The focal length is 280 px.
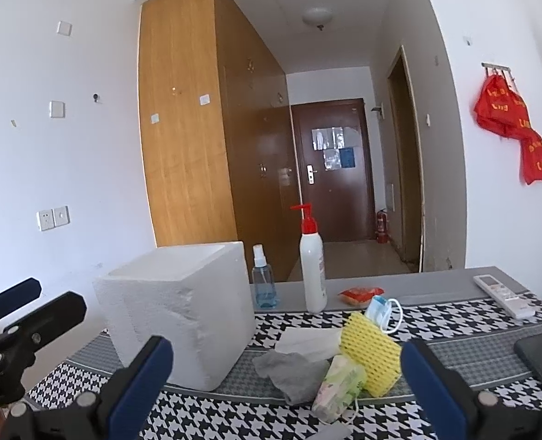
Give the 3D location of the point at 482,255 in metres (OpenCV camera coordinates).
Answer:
(1.130, 0.151, 1.196)

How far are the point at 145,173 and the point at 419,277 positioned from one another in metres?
1.674

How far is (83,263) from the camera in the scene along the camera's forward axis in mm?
1154

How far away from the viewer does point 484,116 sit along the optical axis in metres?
1.021

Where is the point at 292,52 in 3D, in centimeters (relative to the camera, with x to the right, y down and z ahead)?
(23.4, -208.8, 305.4)

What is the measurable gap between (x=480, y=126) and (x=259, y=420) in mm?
1550

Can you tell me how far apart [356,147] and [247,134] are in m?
2.274

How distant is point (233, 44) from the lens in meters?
1.740

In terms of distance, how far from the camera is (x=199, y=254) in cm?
46.3

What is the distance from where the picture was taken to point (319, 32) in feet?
8.251

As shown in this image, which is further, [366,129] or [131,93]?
[366,129]

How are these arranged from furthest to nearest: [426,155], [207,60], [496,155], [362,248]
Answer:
[362,248] → [426,155] → [207,60] → [496,155]

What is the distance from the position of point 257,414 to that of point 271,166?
240.5 cm

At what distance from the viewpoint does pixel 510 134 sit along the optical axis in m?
1.006

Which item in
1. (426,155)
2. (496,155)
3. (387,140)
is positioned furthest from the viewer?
(387,140)

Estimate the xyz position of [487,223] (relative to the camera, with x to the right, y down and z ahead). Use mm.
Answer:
(1129, -25, 1166)

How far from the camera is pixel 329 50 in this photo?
9.829 feet

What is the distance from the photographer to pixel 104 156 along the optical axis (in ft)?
4.448

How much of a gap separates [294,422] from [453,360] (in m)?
0.228

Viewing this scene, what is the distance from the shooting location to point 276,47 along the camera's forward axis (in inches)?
112.44

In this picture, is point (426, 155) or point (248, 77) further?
point (248, 77)

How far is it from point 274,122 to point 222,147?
1.442 metres

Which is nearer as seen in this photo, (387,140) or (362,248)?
(387,140)
